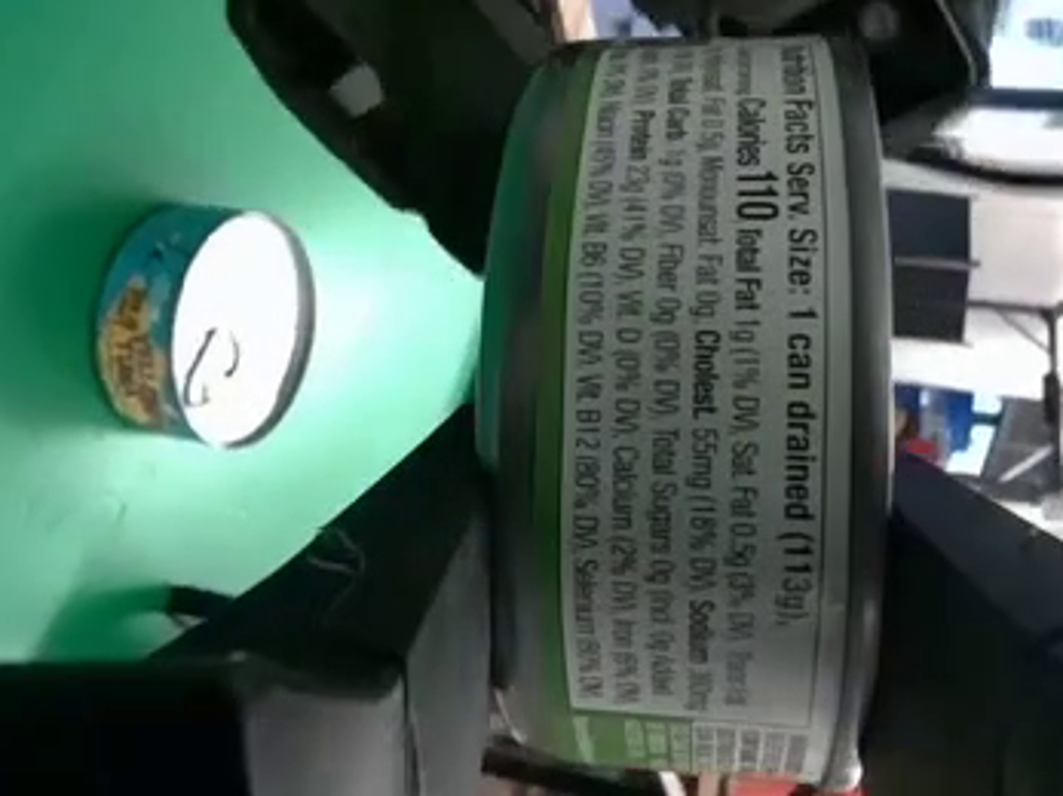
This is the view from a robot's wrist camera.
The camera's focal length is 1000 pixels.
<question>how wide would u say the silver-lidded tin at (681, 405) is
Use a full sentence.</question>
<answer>Width-wise, the silver-lidded tin at (681, 405) comes in at 0.034 m.</answer>
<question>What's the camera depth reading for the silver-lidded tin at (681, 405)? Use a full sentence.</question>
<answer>In camera coordinates, the silver-lidded tin at (681, 405) has a depth of 0.083 m.</answer>
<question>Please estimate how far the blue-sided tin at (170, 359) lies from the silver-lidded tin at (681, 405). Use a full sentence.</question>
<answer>Measured in 3D, the distance from the blue-sided tin at (170, 359) to the silver-lidded tin at (681, 405) is 0.272 m.</answer>
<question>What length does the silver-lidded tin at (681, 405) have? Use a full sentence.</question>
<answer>The maximum extent of the silver-lidded tin at (681, 405) is roughly 0.069 m.</answer>
